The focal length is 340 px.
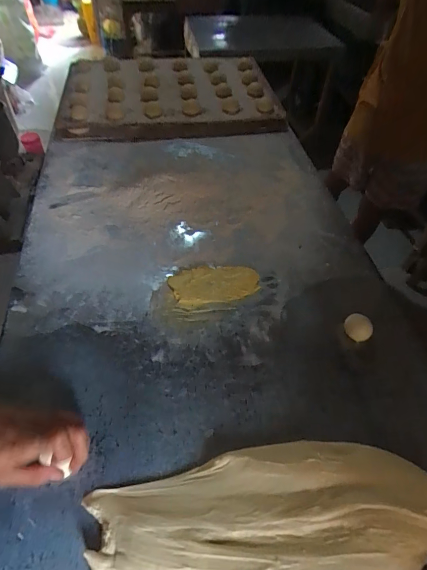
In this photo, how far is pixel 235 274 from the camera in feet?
1.949

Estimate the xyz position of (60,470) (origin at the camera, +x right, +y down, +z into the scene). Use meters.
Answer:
(-0.174, 0.210, 0.385)

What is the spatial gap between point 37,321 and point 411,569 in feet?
1.817

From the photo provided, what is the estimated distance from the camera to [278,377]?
1.575ft

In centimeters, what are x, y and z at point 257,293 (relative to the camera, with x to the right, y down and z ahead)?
(7.4, 1.4, 57.2)

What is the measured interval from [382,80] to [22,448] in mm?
1286

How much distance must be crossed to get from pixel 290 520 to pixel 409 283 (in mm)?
1878

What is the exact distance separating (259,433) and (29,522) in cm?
27.4

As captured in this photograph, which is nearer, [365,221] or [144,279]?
[144,279]

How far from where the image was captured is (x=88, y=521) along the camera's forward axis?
0.369 m

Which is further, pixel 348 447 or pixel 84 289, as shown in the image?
pixel 84 289

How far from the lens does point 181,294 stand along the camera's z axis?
1.838 feet

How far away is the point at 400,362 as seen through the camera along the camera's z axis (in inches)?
20.70

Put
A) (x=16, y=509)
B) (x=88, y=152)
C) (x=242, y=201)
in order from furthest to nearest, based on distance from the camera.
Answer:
(x=88, y=152) → (x=242, y=201) → (x=16, y=509)

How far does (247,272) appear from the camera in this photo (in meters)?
0.597

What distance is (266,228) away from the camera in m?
0.689

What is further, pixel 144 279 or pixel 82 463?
pixel 144 279

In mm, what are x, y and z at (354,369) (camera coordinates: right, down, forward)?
(208, 124, 499)

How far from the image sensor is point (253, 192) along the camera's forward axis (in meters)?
0.722

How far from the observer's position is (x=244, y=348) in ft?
1.657

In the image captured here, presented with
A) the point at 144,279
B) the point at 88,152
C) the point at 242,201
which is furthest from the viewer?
the point at 88,152

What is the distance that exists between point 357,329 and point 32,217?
634mm

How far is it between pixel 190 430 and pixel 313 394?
175mm
